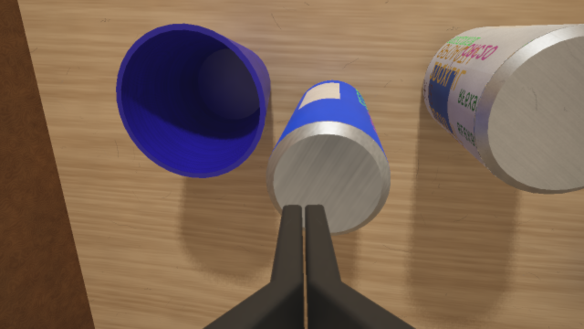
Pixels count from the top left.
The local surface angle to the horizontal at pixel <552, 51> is 0°.
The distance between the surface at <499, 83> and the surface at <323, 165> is 8 centimetres.
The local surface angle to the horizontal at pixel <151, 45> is 81°.
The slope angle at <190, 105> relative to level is 81°.
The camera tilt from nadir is 22°.
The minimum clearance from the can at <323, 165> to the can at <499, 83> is 4 centimetres.
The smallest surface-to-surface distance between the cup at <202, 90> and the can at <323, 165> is 1 centimetre.
